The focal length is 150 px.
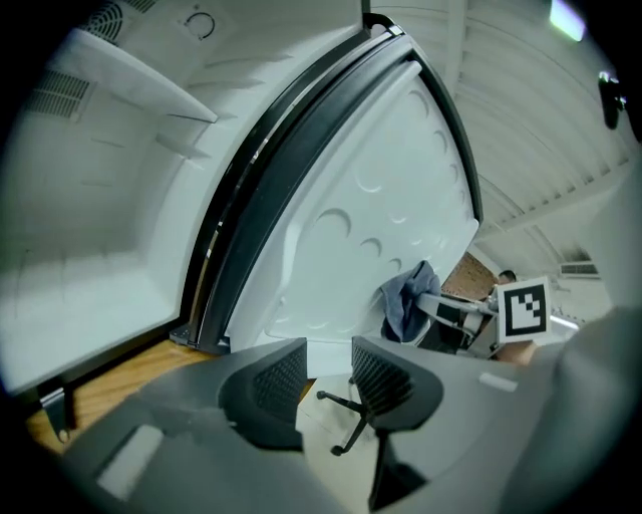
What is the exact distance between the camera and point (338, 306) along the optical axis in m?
0.21

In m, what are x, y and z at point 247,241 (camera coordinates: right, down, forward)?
(-0.062, -0.015, 0.108)

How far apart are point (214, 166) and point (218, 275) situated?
0.09 metres

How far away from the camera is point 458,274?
274.3cm

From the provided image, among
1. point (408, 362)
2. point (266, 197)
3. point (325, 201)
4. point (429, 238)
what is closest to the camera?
point (408, 362)

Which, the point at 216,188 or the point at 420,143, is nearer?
the point at 216,188

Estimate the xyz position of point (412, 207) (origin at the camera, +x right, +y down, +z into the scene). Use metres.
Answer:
(0.111, -0.070, 0.176)

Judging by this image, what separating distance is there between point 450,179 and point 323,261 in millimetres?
237

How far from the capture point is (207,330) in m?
0.13

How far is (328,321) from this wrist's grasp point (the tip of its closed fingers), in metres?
0.11

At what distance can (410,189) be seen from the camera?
0.16 m

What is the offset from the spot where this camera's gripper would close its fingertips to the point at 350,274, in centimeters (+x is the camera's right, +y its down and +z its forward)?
(2.0, -3.6, 7.6)

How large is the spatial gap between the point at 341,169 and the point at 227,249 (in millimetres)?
118

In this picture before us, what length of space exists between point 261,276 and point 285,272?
0.04 meters

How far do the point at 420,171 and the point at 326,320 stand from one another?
0.24 m

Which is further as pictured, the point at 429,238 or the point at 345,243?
the point at 429,238

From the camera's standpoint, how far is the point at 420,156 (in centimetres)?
14.5

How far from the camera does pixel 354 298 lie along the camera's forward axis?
21.1 cm

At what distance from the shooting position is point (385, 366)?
0.07 meters

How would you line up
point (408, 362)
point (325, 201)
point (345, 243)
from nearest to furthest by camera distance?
1. point (408, 362)
2. point (325, 201)
3. point (345, 243)

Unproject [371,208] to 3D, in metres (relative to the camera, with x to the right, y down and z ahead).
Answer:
(0.047, -0.056, 0.153)

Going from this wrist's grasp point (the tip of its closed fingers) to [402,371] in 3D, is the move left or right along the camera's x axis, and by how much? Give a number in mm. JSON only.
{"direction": "right", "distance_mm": 27}

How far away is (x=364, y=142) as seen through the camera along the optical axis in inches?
4.63

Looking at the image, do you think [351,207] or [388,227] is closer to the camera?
[351,207]

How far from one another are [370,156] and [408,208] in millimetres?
85

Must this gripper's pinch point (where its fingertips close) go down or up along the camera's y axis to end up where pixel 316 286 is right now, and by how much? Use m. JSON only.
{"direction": "up", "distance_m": 0.023}

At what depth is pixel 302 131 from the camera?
87 millimetres
